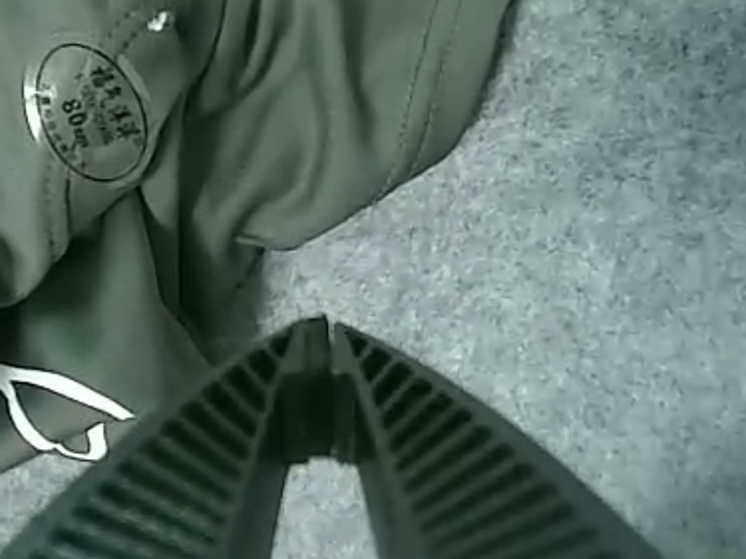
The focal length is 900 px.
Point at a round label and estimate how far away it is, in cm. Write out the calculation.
Pixel: (90, 110)
Opposite edges: (43, 61), (138, 166)
Size in pixels = √((138 - 43)² + (166 - 61)²) = 142 px
Actual size ≈ 3.0 cm
Depth = focal length × actual size / size in pixels = 900 × 3.0 / 142 = 19.0 cm
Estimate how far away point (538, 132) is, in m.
0.23
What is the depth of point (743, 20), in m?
0.23
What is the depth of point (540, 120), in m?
0.23
